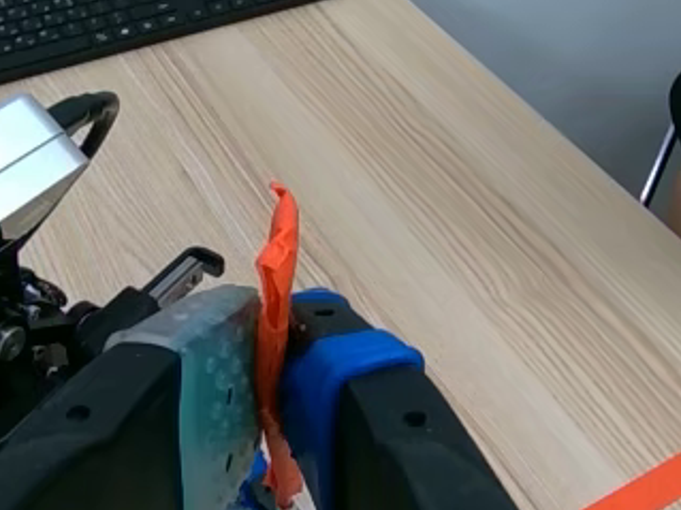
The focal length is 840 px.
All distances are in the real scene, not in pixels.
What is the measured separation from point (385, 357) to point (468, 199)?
491 millimetres

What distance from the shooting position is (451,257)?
54.8cm

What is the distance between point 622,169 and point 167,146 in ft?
1.968

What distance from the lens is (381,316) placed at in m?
0.514

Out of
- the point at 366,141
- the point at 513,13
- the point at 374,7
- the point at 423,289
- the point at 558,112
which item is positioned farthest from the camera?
the point at 558,112

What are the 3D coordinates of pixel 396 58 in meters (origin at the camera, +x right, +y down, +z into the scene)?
(0.046, -0.161, 0.697)

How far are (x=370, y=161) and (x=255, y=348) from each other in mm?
498

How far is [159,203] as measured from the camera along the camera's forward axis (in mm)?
580

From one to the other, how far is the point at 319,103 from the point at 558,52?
372 millimetres

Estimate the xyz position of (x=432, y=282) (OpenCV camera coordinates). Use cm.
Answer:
(5.9, 1.8, 53.3)

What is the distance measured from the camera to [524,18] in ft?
2.920

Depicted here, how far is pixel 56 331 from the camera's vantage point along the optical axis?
273mm

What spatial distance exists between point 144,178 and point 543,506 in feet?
1.149

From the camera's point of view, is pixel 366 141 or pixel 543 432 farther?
pixel 366 141

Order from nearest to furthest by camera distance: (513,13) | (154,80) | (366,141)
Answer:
(366,141), (154,80), (513,13)

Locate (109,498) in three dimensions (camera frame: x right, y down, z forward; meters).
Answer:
(-0.023, 0.025, 0.084)

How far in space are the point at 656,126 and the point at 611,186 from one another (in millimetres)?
403

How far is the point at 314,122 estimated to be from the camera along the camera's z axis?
2.099ft

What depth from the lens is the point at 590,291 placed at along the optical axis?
52.7 centimetres

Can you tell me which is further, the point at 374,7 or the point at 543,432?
the point at 374,7

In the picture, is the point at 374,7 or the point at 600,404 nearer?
the point at 600,404

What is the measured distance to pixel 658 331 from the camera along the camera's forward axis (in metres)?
0.505

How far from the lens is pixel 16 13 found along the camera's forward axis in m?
0.705
